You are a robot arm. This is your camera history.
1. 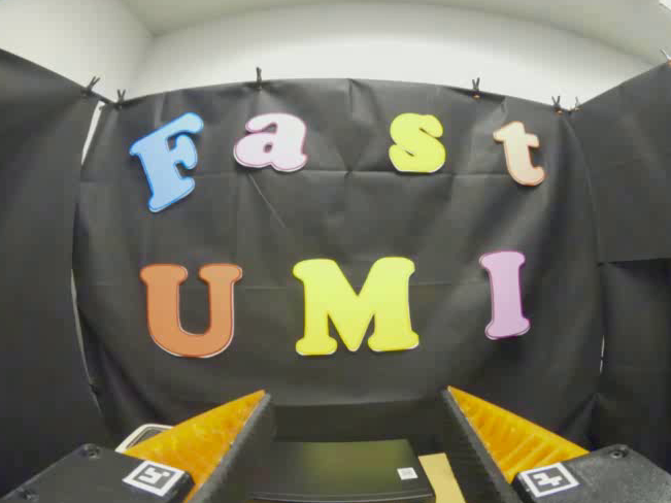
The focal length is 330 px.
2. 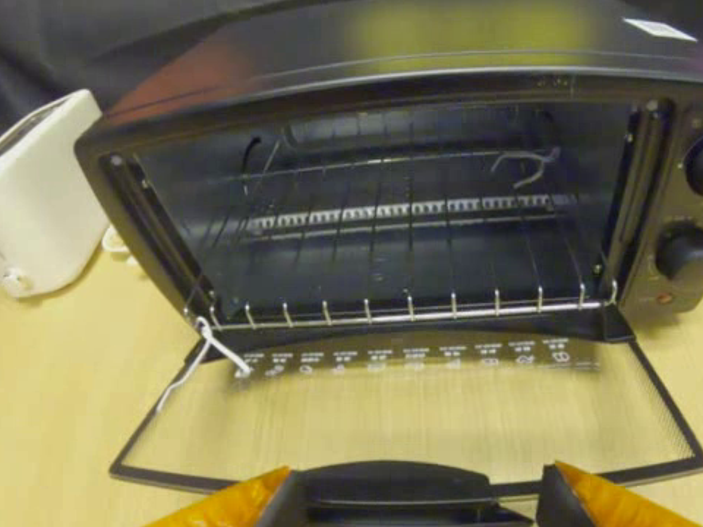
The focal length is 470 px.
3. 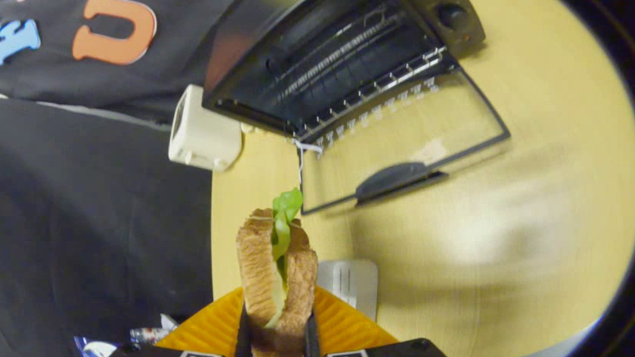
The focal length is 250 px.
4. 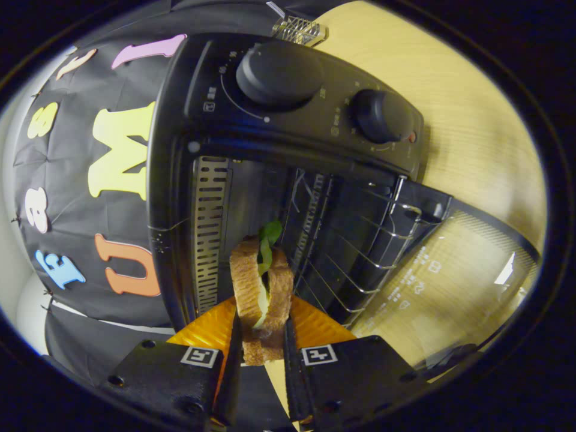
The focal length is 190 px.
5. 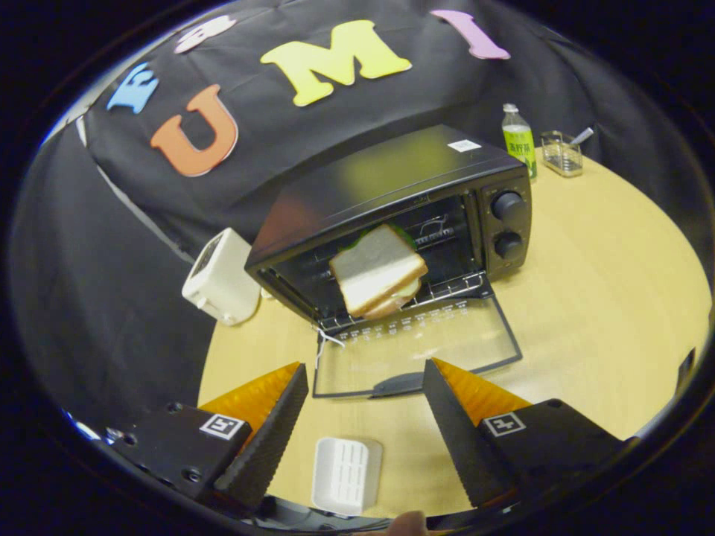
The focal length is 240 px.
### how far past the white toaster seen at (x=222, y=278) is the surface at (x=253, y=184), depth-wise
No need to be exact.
8 inches

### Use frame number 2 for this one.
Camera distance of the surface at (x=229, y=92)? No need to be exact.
7 inches

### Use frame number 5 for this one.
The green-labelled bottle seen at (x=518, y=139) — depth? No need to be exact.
12 inches

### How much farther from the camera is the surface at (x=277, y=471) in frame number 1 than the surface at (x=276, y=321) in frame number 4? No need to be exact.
15 inches

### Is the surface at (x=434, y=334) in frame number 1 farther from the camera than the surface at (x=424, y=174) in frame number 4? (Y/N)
Y

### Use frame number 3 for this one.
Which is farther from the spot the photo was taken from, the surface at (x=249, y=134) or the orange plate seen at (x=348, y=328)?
The surface at (x=249, y=134)

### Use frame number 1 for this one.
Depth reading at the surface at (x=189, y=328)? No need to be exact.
35 inches

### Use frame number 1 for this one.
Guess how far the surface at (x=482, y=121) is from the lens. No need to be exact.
41 inches

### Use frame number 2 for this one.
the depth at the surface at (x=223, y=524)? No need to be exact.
4 inches

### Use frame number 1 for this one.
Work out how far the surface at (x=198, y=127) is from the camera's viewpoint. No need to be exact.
39 inches

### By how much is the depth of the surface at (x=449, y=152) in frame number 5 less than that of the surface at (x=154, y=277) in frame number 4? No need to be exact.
13 inches

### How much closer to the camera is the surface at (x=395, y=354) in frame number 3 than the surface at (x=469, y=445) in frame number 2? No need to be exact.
7 inches

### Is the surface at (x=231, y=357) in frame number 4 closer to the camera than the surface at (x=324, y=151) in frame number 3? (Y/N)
Y

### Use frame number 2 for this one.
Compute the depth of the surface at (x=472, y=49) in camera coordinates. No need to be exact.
7 inches

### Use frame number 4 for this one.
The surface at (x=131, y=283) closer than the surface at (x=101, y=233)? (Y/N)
N

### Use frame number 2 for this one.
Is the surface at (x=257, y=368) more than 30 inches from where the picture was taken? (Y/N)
N

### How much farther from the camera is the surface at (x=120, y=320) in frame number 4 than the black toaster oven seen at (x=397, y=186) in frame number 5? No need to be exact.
12 inches

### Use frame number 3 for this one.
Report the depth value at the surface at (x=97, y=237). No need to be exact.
24 inches

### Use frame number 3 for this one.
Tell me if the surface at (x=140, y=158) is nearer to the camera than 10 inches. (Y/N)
N

